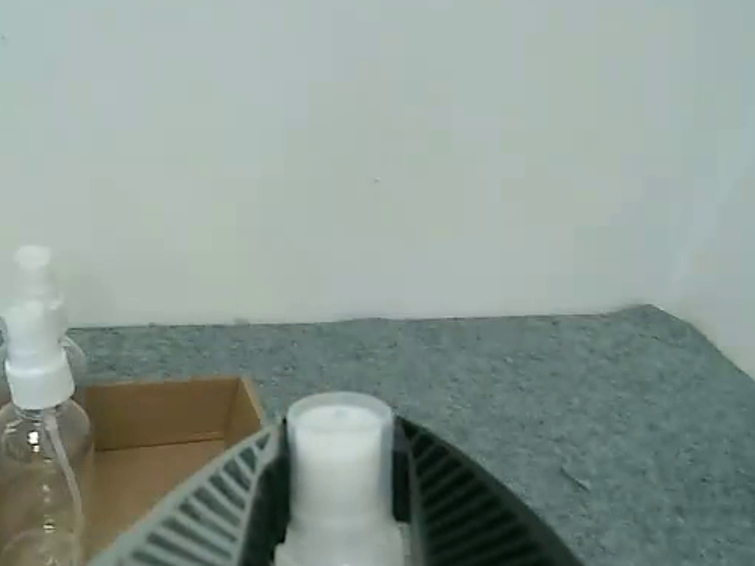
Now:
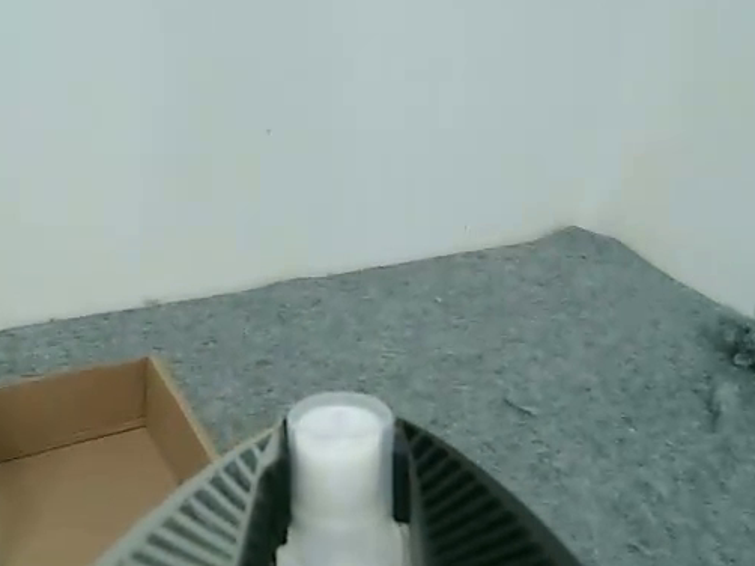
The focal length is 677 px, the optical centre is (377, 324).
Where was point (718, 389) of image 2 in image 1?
out of view
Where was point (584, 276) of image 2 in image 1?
[654, 356]
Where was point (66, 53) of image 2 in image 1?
[211, 94]
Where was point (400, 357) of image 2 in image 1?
[464, 410]
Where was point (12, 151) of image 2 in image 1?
[149, 173]
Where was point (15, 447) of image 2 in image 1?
[112, 440]
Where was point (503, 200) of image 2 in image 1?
[583, 271]
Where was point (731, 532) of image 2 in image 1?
out of view
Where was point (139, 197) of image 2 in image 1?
[248, 227]
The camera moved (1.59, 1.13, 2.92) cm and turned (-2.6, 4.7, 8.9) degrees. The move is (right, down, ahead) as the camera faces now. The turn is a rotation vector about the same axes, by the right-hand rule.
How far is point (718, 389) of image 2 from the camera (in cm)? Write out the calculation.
Match in image 1: out of view, so can't triangulate
Depth by eye ≈ 56.9 cm
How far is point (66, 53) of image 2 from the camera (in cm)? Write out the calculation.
Match in image 1: (211, 94)
Lens distortion: small
With the camera's turn undone = (211, 94) rotated by (2.6, -4.7, -8.9) degrees = (110, 87)
Shift in x = 110 − 66 = 44 px
Pixels from centre = 110 − 377 = -267 px
Depth = (focal length × move right − pixels from centre × move ahead) ÷ shift = (677 × 1.59 − (-267) × 2.92) ÷ 44 = (1076.43 − (-779.64)) ÷ 44 = 1856.07 ÷ 44 = 42.2 cm
